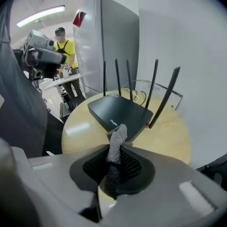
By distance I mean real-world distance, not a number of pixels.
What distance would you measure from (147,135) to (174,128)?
137 millimetres

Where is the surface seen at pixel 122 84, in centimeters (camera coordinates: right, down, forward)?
(9.3, -29.2, 64.7)

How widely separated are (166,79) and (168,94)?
12.90 inches

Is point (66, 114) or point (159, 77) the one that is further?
point (66, 114)

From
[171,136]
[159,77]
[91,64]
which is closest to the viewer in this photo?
[171,136]

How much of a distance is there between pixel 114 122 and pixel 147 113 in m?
0.132

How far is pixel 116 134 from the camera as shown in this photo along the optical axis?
0.106 meters

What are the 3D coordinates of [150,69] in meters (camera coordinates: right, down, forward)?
(0.266, -0.318, 0.390)

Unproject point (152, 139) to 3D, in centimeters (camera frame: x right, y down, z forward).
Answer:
(13.2, 8.9, 20.3)

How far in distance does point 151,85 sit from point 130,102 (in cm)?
11.3

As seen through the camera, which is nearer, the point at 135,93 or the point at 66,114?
the point at 135,93

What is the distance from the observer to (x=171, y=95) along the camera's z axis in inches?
12.92

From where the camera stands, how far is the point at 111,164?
0.087 m

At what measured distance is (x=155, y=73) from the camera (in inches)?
7.17

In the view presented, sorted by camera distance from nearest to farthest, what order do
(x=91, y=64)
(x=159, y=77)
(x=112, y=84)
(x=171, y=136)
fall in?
(x=171, y=136) < (x=159, y=77) < (x=91, y=64) < (x=112, y=84)

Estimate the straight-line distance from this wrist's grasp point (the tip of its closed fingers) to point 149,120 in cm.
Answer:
17.8

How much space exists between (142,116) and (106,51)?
48.6 centimetres

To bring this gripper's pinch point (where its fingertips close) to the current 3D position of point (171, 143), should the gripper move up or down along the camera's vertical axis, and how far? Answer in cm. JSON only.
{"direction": "down", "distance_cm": 5.4}

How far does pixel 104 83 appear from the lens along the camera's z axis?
1.060 ft

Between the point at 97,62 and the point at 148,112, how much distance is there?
17.48 inches

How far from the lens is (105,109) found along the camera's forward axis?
10.23 inches

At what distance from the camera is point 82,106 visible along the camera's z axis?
36.3 centimetres

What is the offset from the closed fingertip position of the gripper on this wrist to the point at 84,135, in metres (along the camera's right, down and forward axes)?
(-0.093, 0.027, 0.113)

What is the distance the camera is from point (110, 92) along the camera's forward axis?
478 millimetres

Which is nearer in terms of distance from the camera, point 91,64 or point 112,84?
point 91,64

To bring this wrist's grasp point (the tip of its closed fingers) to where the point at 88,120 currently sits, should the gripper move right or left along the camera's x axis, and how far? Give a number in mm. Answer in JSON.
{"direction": "left", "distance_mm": 101}

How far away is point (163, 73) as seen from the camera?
1.078 feet
